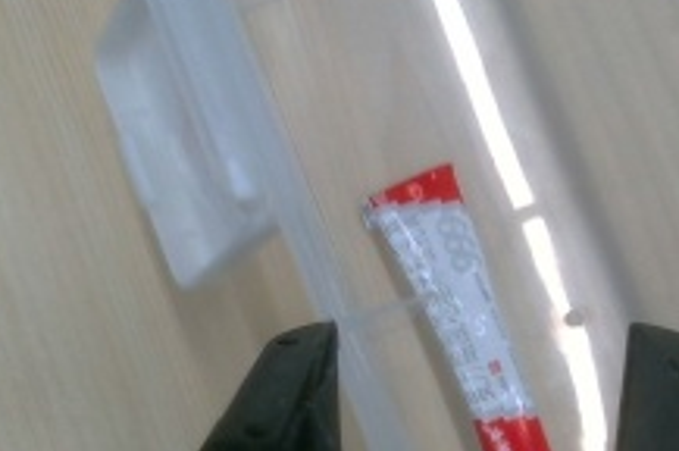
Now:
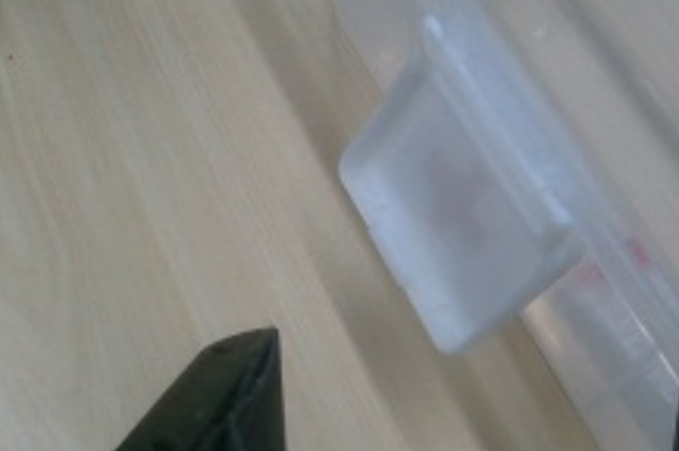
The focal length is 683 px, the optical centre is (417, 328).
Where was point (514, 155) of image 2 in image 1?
[208, 107]
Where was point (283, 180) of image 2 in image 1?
[87, 38]
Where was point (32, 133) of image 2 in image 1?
out of view
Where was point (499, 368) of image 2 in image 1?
[292, 279]
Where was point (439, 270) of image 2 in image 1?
[183, 196]
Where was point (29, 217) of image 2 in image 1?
out of view
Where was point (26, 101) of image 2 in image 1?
out of view
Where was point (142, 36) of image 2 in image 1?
out of view
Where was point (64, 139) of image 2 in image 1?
out of view
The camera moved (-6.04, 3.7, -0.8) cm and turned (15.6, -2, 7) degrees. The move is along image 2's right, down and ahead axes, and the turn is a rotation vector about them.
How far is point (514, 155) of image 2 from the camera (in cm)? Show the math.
Match in image 1: (208, 107)
Lens distortion: small
Corrected for the turn = (208, 107) rotated by (-15.6, 2, -7) degrees = (229, 325)
Disparity in x = 229 - 514 = -285 px
Pixels from centre = 229 - 417 = -188 px
Depth = (focal length * move right - pixels from centre * move ahead) / disparity = (683 * (-6.04) - (-188) * (-0.8)) / (-285) = (-4125.32 - 150.4) / (-285) = -4275.72 / (-285) = 15.0 cm
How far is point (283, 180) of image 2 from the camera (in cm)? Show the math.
Match in image 1: (87, 38)
Lens distortion: small
Corrected for the turn = (87, 38) rotated by (-15.6, 2, -7) degrees = (117, 278)
Disparity in x = 117 - 283 = -166 px
Pixels from centre = 117 - 417 = -300 px
Depth = (focal length * move right - pixels from centre * move ahead) / disparity = (683 * (-6.04) - (-300) * (-0.8)) / (-166) = (-4125.32 - 240) / (-166) = -4365.32 / (-166) = 26.3 cm
